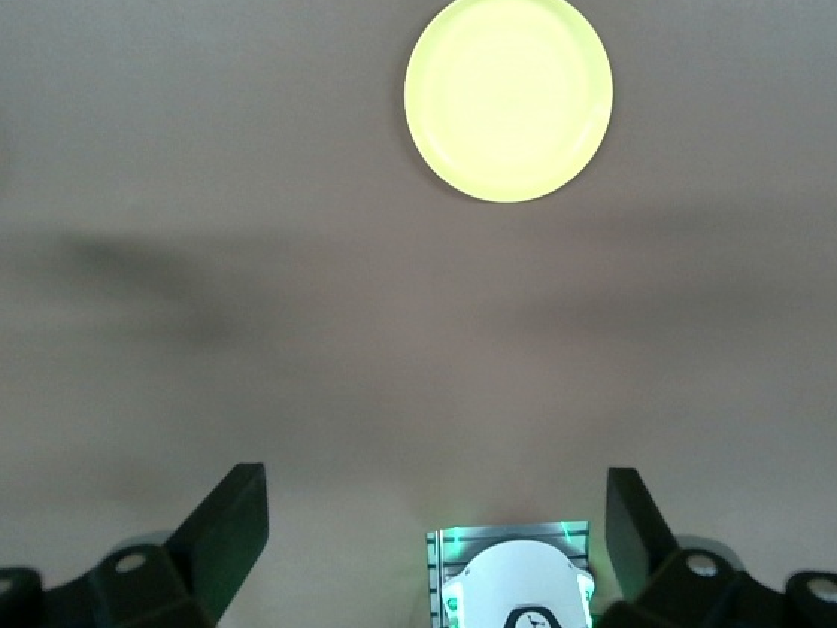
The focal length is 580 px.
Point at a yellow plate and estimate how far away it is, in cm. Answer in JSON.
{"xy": [509, 82], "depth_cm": 51.6}
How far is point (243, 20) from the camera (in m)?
0.489
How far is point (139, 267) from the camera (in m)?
0.547
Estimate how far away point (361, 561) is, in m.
0.661
